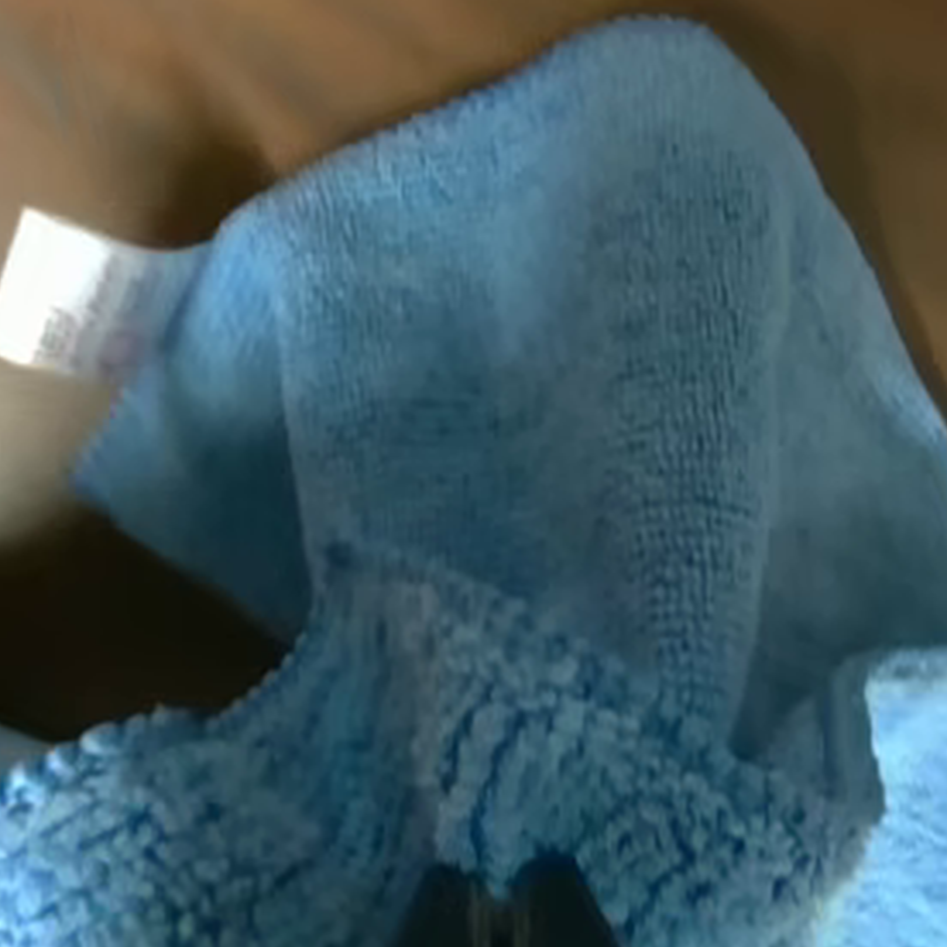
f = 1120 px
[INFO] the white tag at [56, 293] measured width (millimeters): 26
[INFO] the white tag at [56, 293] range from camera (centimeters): 18
